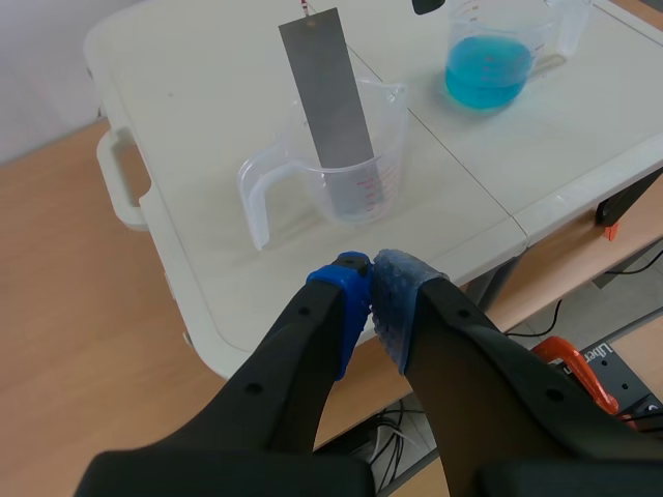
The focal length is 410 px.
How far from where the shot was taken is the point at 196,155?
0.401 meters

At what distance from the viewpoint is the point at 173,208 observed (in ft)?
1.219

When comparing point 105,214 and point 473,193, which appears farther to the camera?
point 105,214

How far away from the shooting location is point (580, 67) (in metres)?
0.401

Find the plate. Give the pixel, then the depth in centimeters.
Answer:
(329, 104), 30.7 centimeters

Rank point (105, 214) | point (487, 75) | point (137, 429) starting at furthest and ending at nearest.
point (105, 214) > point (137, 429) > point (487, 75)

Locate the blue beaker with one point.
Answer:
(487, 67)

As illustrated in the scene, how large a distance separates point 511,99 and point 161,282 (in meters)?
0.496

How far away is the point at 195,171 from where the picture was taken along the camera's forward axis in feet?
1.285

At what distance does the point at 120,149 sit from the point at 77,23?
369mm

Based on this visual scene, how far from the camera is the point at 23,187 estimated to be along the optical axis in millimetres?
695

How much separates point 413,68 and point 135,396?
20.10 inches

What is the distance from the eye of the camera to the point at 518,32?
0.367 metres

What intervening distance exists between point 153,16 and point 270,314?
44.6cm

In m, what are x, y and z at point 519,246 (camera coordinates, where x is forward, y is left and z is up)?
(0.328, -0.149, 0.008)

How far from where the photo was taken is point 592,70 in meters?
0.397

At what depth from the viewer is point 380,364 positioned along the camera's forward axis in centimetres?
49.3

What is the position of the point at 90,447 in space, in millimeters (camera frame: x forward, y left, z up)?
(490, 297, -233)

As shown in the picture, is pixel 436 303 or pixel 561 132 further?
pixel 561 132
